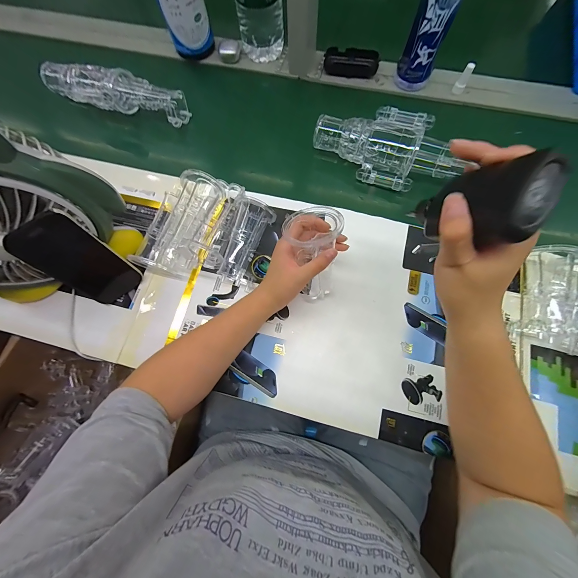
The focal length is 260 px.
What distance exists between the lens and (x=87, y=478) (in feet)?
0.740

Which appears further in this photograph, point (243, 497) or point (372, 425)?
point (372, 425)

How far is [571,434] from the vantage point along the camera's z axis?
1.162ft

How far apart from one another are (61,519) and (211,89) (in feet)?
2.468

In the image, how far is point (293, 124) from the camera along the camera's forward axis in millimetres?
734

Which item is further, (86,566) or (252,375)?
(252,375)

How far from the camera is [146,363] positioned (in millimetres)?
339

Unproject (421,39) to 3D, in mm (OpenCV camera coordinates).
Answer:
(233, -437, 456)

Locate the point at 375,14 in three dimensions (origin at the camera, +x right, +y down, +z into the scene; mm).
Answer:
(239, -759, 718)

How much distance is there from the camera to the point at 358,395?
37.3 centimetres

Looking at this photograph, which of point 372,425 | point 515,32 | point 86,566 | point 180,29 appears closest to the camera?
point 86,566

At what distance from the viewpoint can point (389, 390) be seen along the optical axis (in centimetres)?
37.4

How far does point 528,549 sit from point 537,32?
105.6 centimetres

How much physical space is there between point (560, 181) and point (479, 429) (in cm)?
22.9

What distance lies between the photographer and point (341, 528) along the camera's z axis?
0.257m

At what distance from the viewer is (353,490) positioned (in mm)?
326

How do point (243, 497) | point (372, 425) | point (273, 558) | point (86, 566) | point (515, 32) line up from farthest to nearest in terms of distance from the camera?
point (515, 32)
point (372, 425)
point (243, 497)
point (273, 558)
point (86, 566)

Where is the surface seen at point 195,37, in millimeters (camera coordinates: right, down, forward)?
(-191, -512, 529)

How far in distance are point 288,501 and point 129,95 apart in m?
0.746

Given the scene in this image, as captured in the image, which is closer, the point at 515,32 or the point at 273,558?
the point at 273,558

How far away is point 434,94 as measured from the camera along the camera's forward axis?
539mm

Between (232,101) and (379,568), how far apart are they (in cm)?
84.0

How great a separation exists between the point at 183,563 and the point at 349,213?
421mm
